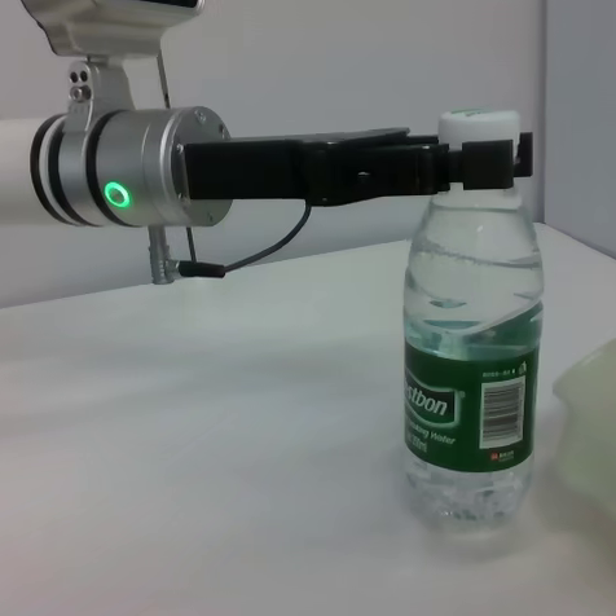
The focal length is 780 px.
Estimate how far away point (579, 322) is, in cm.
58.2
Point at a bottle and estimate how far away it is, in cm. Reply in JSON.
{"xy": [474, 269], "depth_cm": 31.6}
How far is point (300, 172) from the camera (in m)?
0.314
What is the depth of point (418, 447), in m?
0.361
